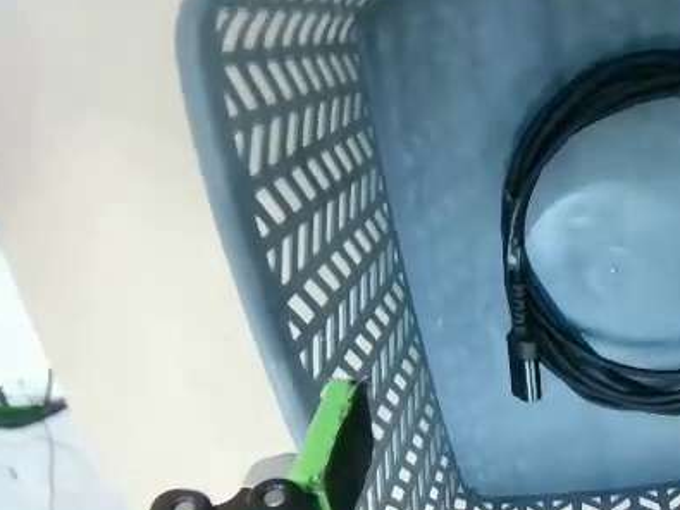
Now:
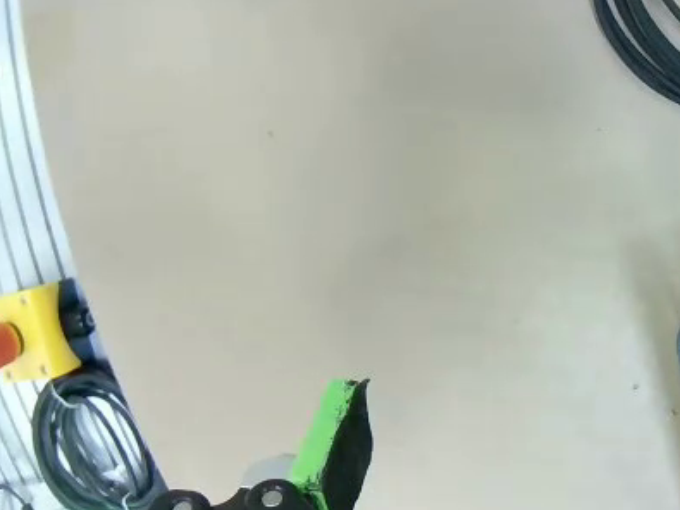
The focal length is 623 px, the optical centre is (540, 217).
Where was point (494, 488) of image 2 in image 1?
[186, 172]
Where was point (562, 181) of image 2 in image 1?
out of view
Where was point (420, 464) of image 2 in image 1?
[131, 137]
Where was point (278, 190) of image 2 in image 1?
out of view
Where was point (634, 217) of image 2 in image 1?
out of view
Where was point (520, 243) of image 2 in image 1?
out of view
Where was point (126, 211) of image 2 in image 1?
out of view
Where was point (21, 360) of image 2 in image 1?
out of view
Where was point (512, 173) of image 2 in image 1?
out of view
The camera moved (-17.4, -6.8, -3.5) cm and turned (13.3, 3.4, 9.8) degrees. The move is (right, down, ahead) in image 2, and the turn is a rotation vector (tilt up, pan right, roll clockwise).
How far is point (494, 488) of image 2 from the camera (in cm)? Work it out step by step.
In image 1: (186, 172)
Lens distortion: too large to triangulate
Depth: about 30.9 cm
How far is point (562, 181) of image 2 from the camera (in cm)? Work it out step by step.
In image 1: out of view, so can't triangulate
Depth: about 29.4 cm
